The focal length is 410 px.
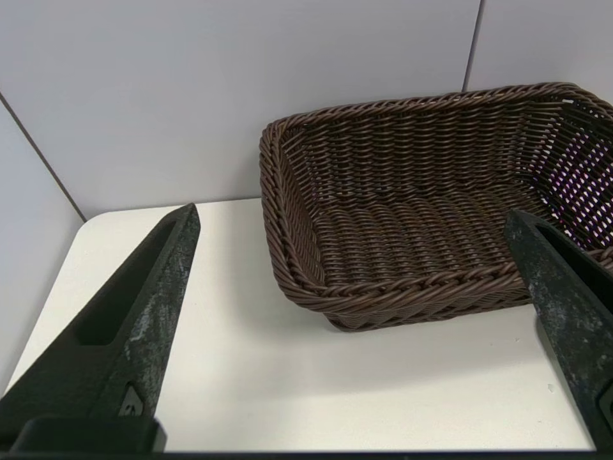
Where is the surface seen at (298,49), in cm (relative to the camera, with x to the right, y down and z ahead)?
(-0.6, -14.7, 33.7)

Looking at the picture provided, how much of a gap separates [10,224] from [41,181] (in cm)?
6.2

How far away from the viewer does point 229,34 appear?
326mm

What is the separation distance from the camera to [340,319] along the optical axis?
30.2cm

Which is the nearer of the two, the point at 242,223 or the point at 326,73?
the point at 326,73

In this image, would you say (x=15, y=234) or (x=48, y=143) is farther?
(x=48, y=143)

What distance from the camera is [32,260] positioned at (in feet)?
1.235

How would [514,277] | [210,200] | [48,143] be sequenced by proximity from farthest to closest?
[210,200] → [48,143] → [514,277]

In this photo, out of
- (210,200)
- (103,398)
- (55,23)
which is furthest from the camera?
(210,200)

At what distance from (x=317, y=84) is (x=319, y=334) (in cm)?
21.3

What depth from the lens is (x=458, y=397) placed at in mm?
288

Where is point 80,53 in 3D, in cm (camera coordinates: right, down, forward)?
(-18.0, -14.0, 33.2)

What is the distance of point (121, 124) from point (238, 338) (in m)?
0.221

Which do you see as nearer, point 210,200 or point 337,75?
point 337,75

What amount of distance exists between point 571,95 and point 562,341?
346mm

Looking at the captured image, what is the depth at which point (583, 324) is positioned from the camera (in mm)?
84

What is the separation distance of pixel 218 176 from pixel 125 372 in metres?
0.369

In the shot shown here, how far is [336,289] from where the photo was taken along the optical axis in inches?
9.47

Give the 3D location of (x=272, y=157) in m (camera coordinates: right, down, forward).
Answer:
(-0.026, -0.057, 0.329)

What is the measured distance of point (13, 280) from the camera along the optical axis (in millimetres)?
351

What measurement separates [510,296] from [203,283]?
259 millimetres

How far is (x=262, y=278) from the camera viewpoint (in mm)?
377

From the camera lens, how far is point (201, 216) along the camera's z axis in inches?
17.36
